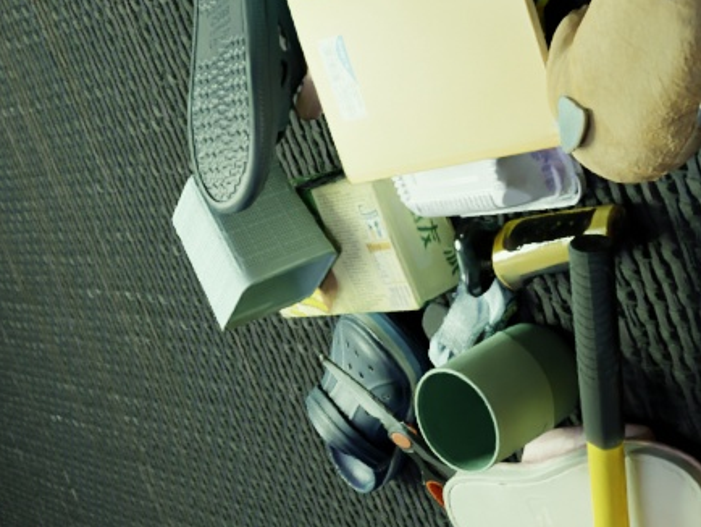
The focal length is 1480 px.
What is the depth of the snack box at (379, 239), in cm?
124.8
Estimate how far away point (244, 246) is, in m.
1.172
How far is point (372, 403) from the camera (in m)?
1.282
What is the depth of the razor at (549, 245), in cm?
104.7
